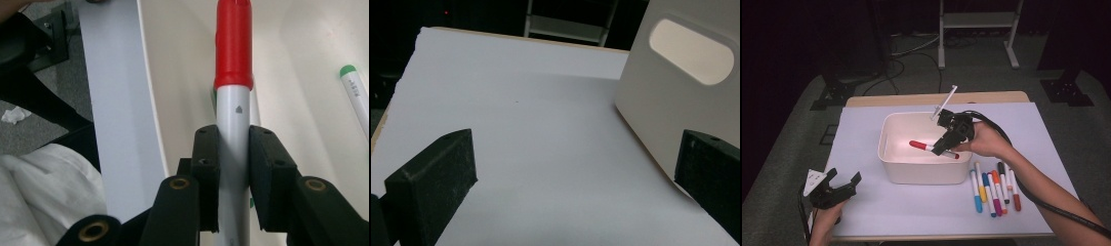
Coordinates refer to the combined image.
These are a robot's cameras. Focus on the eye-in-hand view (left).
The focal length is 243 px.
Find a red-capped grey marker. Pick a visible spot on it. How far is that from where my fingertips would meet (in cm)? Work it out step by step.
Where the fingertips would meet: at (227, 140), depth ≈ 11.2 cm
Red-capped grey marker: at (232, 77), depth ≈ 9.5 cm
Forward = object depth − fingertip depth = 9.5 − 11.2 = -1.7 cm
Right of the fingertips ≈ 0.1 cm
Down from the fingertips ≈ -2.6 cm
Straight-line distance = √(forward² + right² + down²) = √((-1.7)² + 0.1² + (-2.6)²) = 3.1 cm
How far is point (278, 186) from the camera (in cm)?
7.2
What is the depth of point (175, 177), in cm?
7.1
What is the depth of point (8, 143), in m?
1.179
